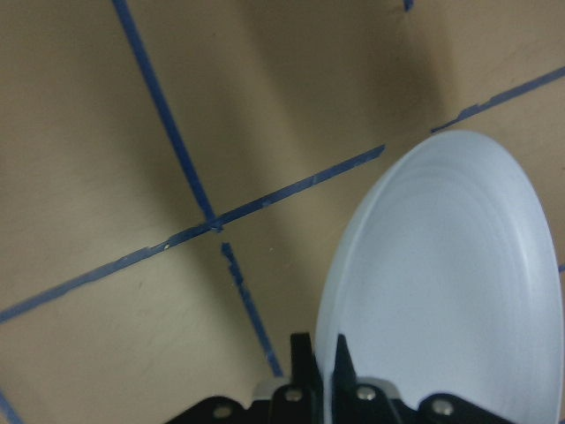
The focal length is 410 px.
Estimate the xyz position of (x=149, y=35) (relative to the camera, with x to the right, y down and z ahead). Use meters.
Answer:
(-0.111, -0.146, 0.335)

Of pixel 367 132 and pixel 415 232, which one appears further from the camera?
pixel 367 132

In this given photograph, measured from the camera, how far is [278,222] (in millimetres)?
405

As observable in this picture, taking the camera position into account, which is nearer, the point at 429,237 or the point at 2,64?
the point at 429,237

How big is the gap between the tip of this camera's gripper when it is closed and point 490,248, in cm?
11.9

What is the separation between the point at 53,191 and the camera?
0.346 m

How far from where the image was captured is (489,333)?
22.4cm

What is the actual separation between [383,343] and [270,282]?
0.238 metres

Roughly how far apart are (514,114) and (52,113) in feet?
1.477

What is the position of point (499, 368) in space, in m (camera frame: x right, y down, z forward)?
(0.117, 0.085, 0.224)

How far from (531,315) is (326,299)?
0.143m

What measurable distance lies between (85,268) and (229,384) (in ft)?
0.629

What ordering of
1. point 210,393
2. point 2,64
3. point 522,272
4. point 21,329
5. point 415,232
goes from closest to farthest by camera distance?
point 415,232, point 522,272, point 2,64, point 21,329, point 210,393

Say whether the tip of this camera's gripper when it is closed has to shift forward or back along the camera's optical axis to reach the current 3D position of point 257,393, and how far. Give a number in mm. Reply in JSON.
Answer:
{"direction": "back", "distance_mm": 39}

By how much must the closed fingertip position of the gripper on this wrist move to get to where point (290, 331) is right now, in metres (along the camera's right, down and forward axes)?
(-0.006, 0.069, 0.280)

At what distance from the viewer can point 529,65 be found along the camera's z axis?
1.412ft

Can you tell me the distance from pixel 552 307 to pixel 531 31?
33.0 centimetres

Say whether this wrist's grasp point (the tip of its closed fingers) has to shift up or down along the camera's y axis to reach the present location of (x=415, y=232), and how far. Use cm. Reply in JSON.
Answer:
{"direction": "up", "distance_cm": 4.9}

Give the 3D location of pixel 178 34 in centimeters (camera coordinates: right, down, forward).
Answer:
(-8.8, -14.9, 34.0)

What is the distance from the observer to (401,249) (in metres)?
0.187

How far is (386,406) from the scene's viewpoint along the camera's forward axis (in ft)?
0.355

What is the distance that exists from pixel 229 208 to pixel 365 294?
23.0 cm

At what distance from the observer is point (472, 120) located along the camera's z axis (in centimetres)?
42.9

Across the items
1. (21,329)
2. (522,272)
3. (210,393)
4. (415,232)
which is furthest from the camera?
(210,393)

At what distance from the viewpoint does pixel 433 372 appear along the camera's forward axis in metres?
0.210

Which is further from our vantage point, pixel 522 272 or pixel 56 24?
pixel 56 24

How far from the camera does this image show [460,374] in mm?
219
